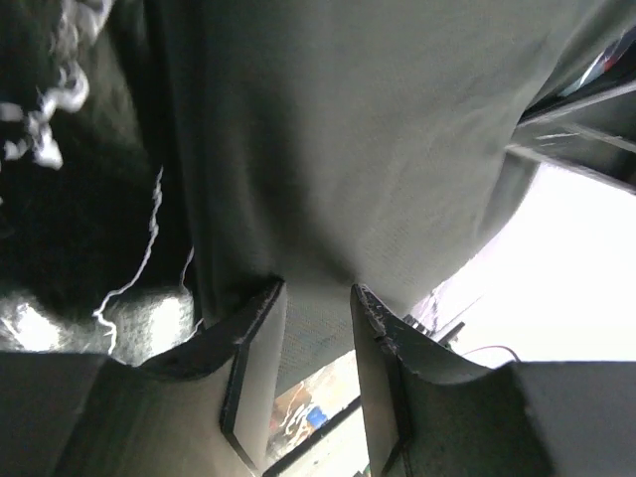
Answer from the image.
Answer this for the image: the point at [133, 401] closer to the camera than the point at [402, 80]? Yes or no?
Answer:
yes
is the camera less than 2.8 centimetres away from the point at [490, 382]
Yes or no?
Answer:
no
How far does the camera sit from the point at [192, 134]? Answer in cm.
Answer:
Approximately 8.9 centimetres.
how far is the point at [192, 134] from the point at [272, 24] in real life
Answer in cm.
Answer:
~3.1 centimetres
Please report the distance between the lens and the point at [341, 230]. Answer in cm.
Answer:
Depth: 14.4 centimetres.
